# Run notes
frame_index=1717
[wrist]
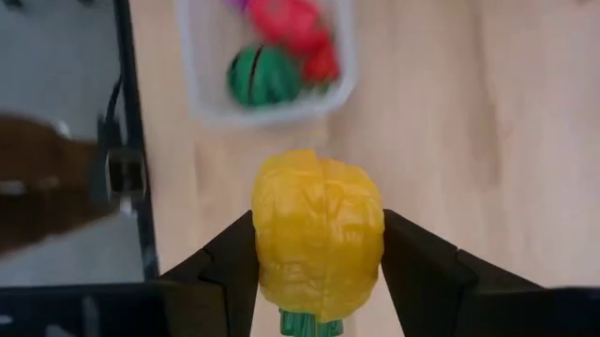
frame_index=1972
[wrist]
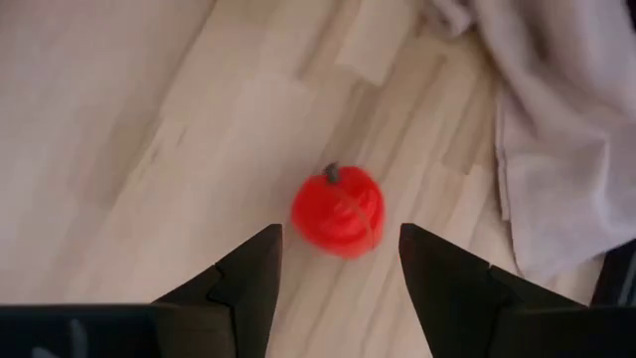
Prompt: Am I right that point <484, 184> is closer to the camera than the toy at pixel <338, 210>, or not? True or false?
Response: false

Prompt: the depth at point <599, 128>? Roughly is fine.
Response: 24cm

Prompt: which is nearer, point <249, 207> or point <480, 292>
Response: point <480, 292>

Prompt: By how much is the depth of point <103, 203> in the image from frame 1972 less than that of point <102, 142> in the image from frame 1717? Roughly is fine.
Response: 7cm

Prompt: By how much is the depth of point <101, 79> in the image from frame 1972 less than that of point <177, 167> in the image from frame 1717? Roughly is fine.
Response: 10cm

